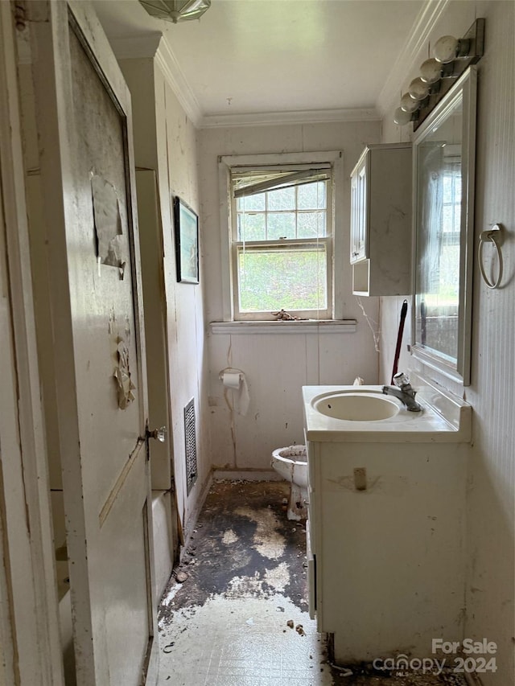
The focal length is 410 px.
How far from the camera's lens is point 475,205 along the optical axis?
1.28 metres

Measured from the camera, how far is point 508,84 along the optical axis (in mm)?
1098

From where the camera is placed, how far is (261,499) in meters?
2.67

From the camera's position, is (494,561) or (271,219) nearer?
(494,561)

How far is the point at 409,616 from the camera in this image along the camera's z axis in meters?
1.47

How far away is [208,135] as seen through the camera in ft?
8.98

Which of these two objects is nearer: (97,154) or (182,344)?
(97,154)

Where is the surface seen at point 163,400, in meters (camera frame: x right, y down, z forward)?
(-0.45, 0.27, 1.96)

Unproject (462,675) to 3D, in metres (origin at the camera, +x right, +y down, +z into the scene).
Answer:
(0.72, 1.16, 1.43)

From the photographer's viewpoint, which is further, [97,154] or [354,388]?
[354,388]

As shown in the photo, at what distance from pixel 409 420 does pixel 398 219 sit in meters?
0.93

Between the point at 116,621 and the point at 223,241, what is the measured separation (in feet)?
7.61

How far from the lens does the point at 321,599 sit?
1478mm

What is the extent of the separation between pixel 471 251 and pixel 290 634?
62.0 inches

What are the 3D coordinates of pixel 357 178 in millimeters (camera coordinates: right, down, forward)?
(518, -849, 2115)

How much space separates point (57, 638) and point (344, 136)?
287cm

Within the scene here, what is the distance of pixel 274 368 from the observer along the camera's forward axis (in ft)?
9.45

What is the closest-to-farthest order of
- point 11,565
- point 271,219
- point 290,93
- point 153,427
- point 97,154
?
point 11,565, point 97,154, point 153,427, point 290,93, point 271,219

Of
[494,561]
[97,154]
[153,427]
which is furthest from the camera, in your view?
[153,427]

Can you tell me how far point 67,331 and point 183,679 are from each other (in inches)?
54.9

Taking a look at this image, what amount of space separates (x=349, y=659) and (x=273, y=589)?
17.6 inches

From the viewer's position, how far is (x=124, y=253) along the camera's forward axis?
111cm

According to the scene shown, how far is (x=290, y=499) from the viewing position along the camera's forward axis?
252 centimetres
